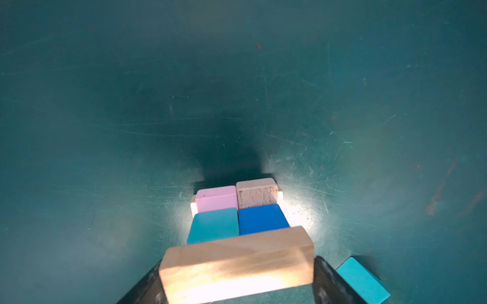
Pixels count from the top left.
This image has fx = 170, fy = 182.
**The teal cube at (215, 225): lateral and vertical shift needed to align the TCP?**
left: 15 mm, up: 8 mm

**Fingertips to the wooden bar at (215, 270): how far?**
about 17 mm

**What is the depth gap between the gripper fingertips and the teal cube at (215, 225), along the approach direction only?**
about 20 mm

